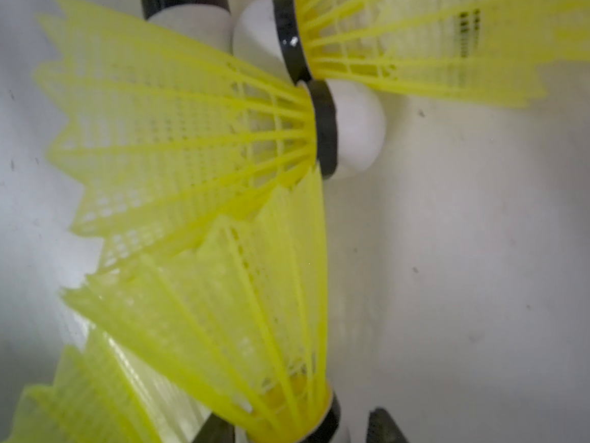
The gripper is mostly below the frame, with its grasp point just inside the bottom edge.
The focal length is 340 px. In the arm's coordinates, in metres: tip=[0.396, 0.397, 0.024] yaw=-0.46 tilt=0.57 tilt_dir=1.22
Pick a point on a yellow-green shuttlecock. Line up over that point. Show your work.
Yellow-green shuttlecock: at (430, 12)
Spot straight below the gripper: (295, 410)
Error right in the picture: about 0.034 m
Error up in the picture: about 0.098 m
Picture right, in the arm's axes = (cos(yaw), sin(yaw)) = (cos(-0.46), sin(-0.46)) = (0.896, -0.444)
Picture up, in the arm's axes = (-sin(yaw), cos(yaw)) = (0.444, 0.896)
Move = error right * picture right + error up * picture up = 0.034 * (0.896, -0.444) + 0.098 * (0.444, 0.896) = (0.074, 0.073) m
Goal = tip + move = (0.396, 0.397) + (0.074, 0.073) = (0.470, 0.470) m
Length of the move = sqrt(0.074^2 + 0.073^2) = 0.104 m
Lined up before the move (within 0.02 m)? 0.104 >= 0.02, so no
